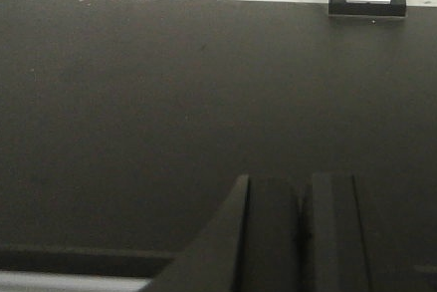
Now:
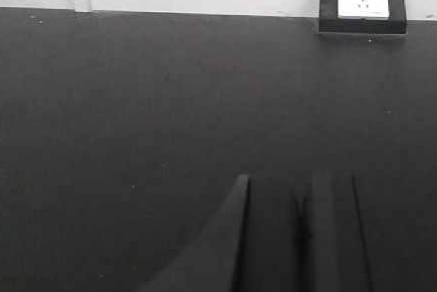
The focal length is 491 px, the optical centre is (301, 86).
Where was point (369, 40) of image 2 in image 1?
[373, 21]
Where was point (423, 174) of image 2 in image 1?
[410, 115]
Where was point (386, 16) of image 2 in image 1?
[388, 0]
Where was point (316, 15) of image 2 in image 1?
[326, 0]
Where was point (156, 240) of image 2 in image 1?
[207, 152]
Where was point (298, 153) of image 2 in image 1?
[311, 101]
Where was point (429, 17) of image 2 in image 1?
[426, 3]
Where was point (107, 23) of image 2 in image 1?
[145, 6]
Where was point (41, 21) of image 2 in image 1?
[89, 4]
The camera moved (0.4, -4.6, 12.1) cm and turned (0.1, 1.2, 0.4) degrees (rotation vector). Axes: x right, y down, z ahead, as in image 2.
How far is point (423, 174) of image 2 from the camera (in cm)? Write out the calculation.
Same point in image 1: (410, 115)
Lens distortion: small
With the camera's turn undone = (410, 115) rotated by (-0.1, -1.2, -0.4) degrees = (399, 115)
Disparity in y = 115 - 174 = -59 px
Pixels from centre = 115 - 86 = 29 px
Depth = (focal length · move down - pixels from centre · move ahead) / disparity = (491 · (-4.6) - 29 · 12.1) / (-59) = (-2258.6 - 350.9) / (-59) = -2609.5 / (-59) = 44.2 cm
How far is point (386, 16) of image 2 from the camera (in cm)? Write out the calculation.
Same point in image 1: (388, 0)
Lens distortion: small
With the camera's turn undone = (388, 0) rotated by (-0.1, -1.2, -0.4) degrees = (377, 1)
Disparity in y = 1 - 16 = -15 px
Pixels from centre = 1 - 86 = -85 px
Depth = (focal length · move down - pixels from centre · move ahead) / disparity = (491 · (-4.6) - (-85) · 12.1) / (-15) = (-2258.6 - (-1028.5)) / (-15) = -1230.1 / (-15) = 82.0 cm
